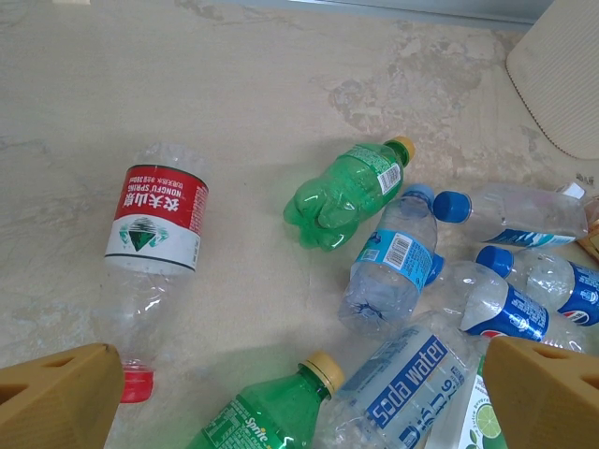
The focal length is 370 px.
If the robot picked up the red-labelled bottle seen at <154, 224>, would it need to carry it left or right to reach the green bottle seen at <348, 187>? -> right
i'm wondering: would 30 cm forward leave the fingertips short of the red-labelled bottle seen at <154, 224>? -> no
